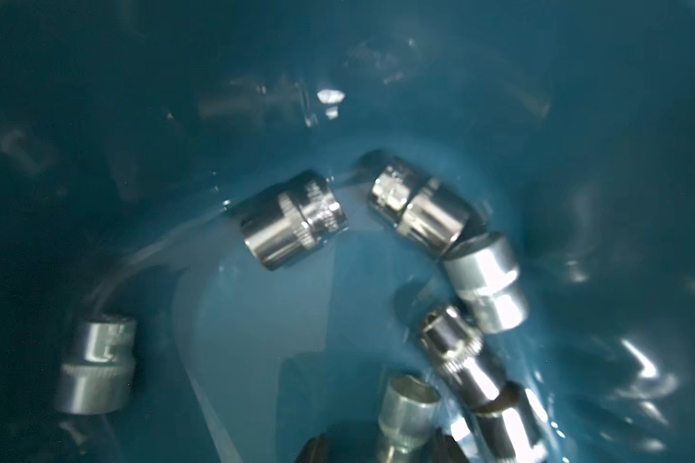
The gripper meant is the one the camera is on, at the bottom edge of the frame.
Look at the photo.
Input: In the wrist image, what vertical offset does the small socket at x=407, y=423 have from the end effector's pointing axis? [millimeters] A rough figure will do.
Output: up by 14
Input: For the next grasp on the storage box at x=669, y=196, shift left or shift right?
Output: right
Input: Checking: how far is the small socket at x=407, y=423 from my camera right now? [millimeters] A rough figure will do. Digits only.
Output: 88
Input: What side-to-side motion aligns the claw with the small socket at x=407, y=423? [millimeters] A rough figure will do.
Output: right by 7
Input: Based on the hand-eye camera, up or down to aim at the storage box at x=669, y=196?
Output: up
